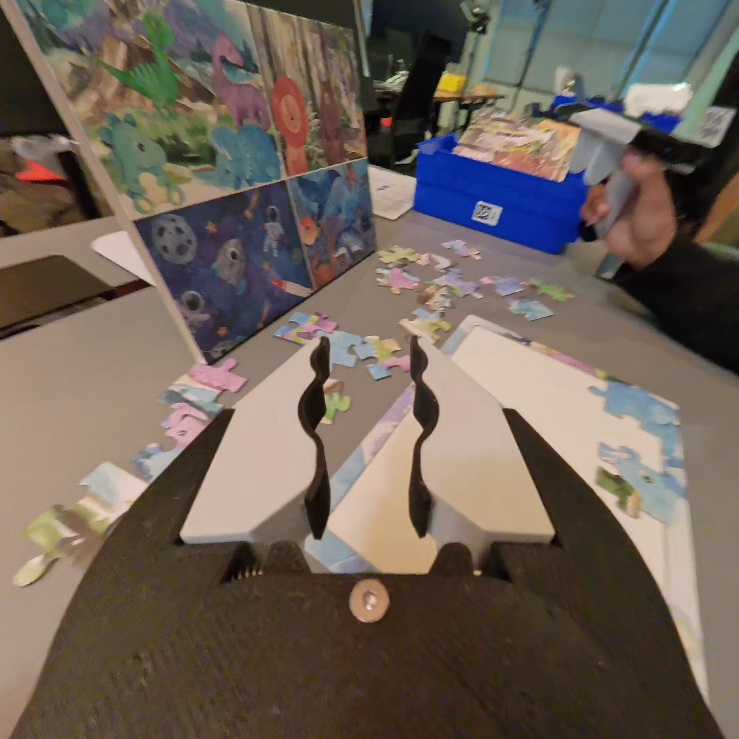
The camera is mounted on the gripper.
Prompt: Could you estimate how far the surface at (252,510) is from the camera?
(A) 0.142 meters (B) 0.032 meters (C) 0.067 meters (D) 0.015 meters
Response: (C)

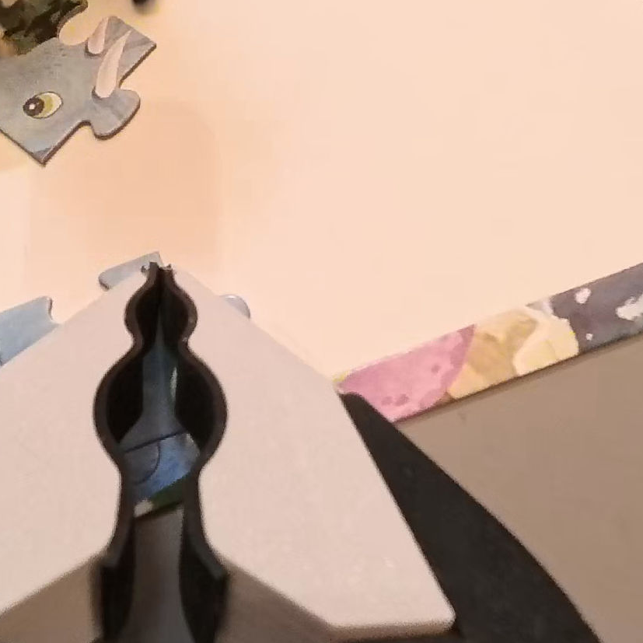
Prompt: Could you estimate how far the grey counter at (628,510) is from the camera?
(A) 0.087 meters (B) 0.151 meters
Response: (B)

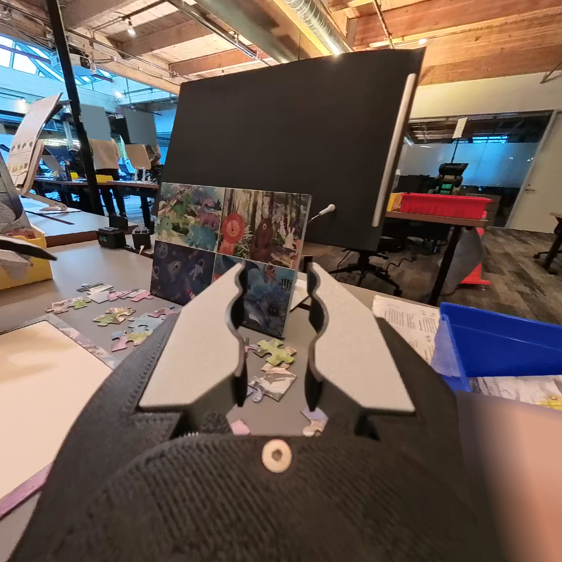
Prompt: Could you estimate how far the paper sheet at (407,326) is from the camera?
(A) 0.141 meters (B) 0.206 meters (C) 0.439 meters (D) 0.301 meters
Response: (C)

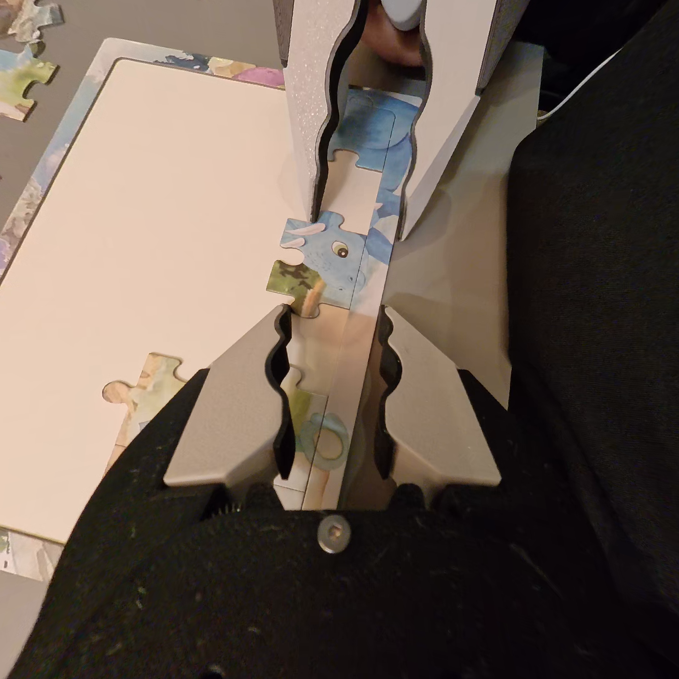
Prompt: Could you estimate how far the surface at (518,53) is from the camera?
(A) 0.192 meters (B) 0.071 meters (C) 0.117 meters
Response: (A)

